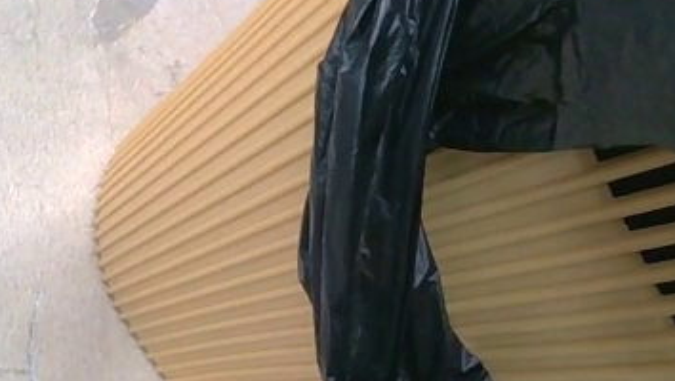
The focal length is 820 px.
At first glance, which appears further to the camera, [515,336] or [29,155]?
[29,155]

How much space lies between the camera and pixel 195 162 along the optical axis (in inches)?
8.23

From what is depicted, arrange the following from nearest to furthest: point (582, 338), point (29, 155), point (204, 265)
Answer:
point (582, 338)
point (204, 265)
point (29, 155)

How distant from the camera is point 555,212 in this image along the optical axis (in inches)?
5.25

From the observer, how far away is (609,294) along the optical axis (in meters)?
0.13

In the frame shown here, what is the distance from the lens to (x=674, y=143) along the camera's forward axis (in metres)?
0.11

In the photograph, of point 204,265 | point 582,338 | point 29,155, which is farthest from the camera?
point 29,155

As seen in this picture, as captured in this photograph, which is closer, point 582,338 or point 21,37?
point 582,338

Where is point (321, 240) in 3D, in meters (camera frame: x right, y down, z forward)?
(-0.002, 0.009, 0.139)

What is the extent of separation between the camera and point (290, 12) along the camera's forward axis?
0.18 m

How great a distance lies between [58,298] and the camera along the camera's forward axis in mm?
263

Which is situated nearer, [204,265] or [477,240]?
[477,240]

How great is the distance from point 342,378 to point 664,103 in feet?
0.22

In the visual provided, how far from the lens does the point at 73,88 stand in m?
0.29

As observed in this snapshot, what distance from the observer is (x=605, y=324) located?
0.13m

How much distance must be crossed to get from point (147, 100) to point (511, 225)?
0.19 metres

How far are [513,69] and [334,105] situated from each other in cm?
2.9

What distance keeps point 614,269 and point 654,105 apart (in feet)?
0.10

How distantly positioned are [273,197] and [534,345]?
0.07 metres

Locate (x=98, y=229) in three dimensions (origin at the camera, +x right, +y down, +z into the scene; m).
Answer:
(-0.077, 0.014, 0.275)

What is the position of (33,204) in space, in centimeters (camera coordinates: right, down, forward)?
(-9.4, 0.5, 26.7)

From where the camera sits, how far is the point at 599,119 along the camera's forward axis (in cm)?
11.7
